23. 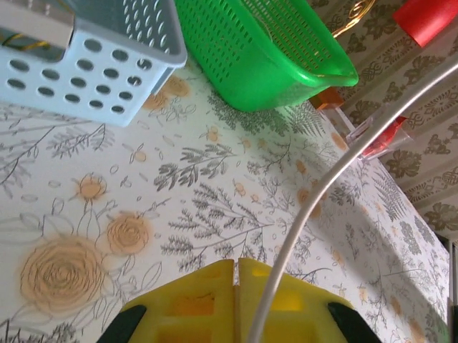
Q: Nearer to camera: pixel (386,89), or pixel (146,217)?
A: pixel (146,217)
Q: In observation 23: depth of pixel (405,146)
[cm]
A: 61.1
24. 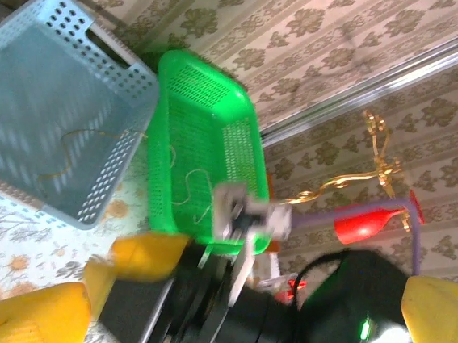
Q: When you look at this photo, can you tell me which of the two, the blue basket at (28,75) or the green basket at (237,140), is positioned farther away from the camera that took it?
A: green basket
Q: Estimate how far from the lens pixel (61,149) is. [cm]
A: 46.8
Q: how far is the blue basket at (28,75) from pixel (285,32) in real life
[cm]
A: 44.2
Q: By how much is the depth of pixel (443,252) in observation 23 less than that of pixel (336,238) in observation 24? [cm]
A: 22.6
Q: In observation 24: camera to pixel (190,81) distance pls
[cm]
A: 65.5
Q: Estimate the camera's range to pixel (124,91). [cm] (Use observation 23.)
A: 18.7
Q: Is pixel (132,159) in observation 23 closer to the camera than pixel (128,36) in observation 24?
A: yep
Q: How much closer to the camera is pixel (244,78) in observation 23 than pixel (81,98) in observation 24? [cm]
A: 22.6
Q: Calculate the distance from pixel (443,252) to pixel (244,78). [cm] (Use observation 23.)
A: 53.8
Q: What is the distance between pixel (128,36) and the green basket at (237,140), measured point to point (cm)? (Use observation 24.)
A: 30.5
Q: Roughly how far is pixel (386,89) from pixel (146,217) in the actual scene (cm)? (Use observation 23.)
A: 61.4
